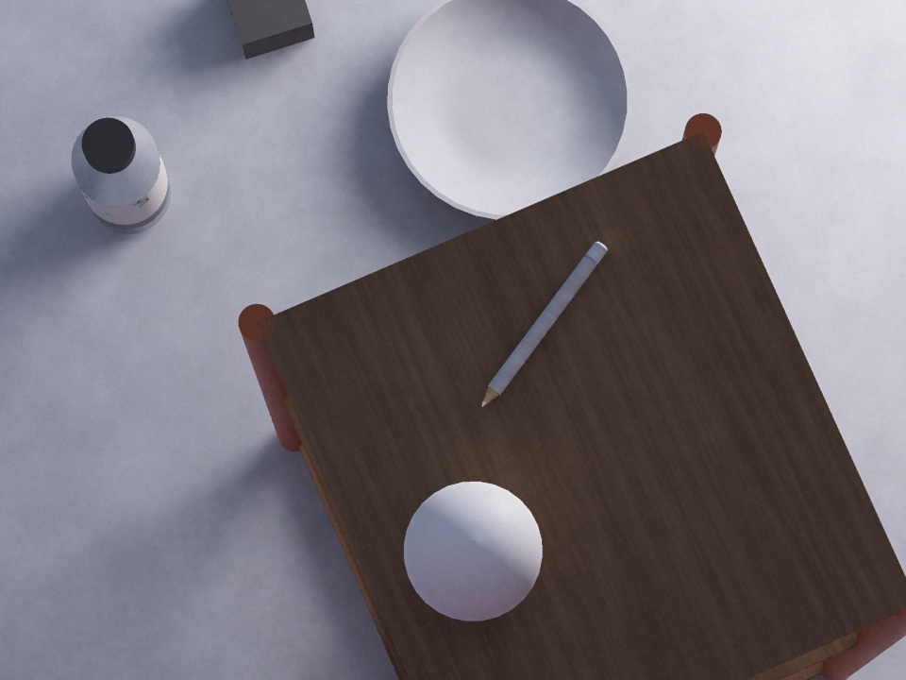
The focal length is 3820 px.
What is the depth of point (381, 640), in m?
2.27
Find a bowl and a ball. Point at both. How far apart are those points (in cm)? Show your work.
Bowl: pixel (508, 101), depth ≈ 232.2 cm
Ball: pixel (473, 551), depth ≈ 179.7 cm
Difference in the image plane ≈ 24.5 cm
Depth difference = 232.2 − 179.7 = 52.5 cm
Total distance = √(difference in the image plane² + depth difference²) = √(24.5² + 52.5²) = 57.9 cm
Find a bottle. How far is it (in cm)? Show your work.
Pixel: (121, 175)
Edge pixels: (83, 193), (159, 156)
Apparent span = √((159 − 83)² + (193 − 156)²) = 85 px
Real span ≈ 4.9 cm
Distance = focal length × real span / apparent span = 3820 × 4.9 / 85 = 220.2 cm
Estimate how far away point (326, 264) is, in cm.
231.0
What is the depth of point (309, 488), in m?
2.29
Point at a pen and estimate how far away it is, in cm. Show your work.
Pixel: (545, 321)
Edge pixels: (482, 405), (602, 244)
Apparent span = √((602 − 482)² + (405 − 244)²) = 201 px
Real span ≈ 9.9 cm
Distance = focal length × real span / apparent span = 3820 × 9.9 / 201 = 188.1 cm
